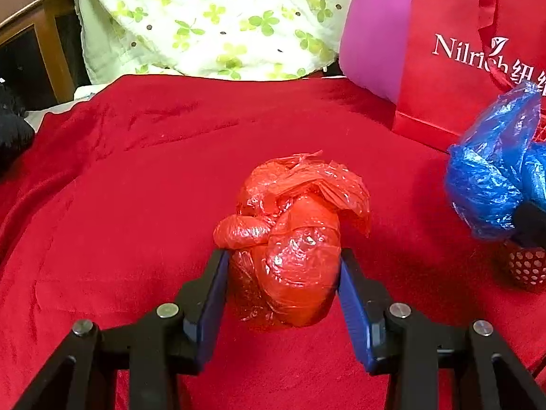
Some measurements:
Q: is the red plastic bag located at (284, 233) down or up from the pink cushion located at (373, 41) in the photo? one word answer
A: Down
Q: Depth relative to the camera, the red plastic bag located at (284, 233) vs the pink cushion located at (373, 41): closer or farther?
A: Closer
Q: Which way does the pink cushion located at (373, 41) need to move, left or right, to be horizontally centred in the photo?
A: Left
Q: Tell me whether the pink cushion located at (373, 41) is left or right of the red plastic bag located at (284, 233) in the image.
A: Right
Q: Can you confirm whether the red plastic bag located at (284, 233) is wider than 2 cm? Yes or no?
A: Yes
